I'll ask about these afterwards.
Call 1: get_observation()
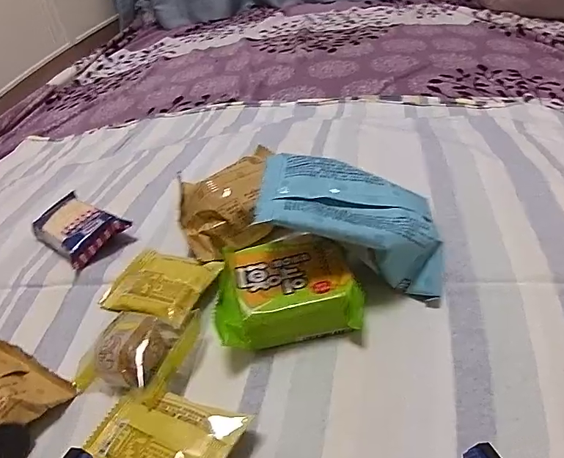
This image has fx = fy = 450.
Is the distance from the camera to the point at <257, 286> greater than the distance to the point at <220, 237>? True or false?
false
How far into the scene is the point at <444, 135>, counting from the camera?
41.0 cm
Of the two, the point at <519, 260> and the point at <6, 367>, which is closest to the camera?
the point at <6, 367>
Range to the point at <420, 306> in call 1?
22.4 cm
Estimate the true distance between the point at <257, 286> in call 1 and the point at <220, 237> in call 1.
6.8 cm
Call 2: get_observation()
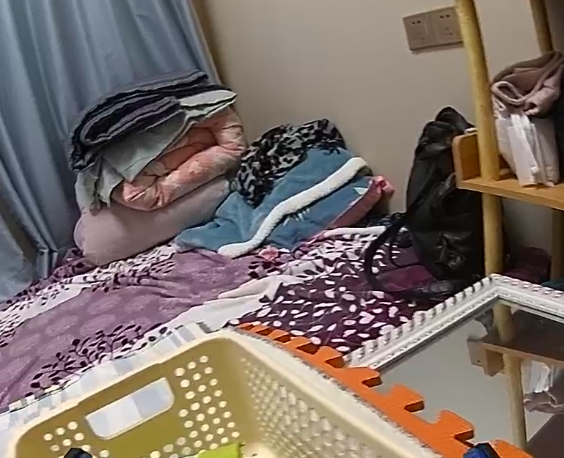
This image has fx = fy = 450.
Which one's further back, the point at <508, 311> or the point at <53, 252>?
the point at <53, 252>
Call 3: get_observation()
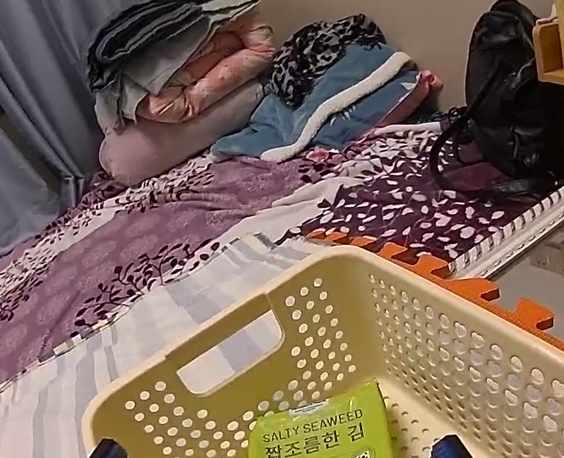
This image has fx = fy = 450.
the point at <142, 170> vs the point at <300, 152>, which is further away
the point at <142, 170>
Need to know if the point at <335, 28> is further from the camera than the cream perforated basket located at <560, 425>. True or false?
true
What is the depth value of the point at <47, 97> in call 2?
155.5 cm
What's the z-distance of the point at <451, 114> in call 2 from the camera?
79.6 cm
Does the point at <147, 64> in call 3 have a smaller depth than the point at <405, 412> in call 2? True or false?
false
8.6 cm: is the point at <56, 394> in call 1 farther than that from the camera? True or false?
true
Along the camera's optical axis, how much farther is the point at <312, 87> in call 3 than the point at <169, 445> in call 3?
91.2 cm
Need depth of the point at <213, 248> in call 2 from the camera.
123.6 cm
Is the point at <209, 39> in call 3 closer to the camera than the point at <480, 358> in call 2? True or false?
false
